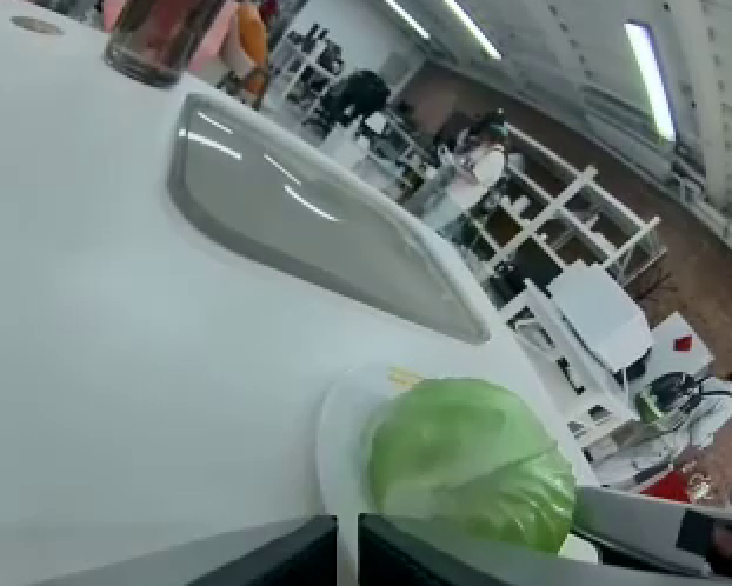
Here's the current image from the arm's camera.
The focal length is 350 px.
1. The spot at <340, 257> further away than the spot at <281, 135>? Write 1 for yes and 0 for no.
0
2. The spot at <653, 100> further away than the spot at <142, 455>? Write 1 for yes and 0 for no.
1
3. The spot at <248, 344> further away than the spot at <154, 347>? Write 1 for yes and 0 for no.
1
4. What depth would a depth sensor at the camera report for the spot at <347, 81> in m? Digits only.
4.512
